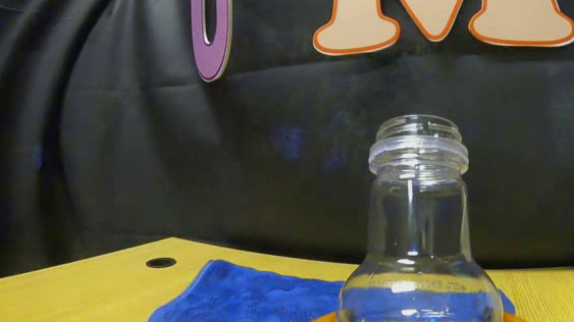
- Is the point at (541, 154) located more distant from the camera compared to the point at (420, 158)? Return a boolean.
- True
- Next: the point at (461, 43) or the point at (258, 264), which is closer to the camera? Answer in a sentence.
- In the depth comparison of the point at (461, 43) and the point at (258, 264), the closer one is the point at (461, 43).
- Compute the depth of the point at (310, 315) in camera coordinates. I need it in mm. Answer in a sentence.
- Measured from the camera, the point at (310, 315) is 279 mm away.
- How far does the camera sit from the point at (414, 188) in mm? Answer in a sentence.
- In camera coordinates, the point at (414, 188) has a depth of 98 mm.
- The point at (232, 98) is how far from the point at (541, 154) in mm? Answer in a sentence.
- The point at (232, 98) lies at a distance from the point at (541, 154) of about 488 mm.
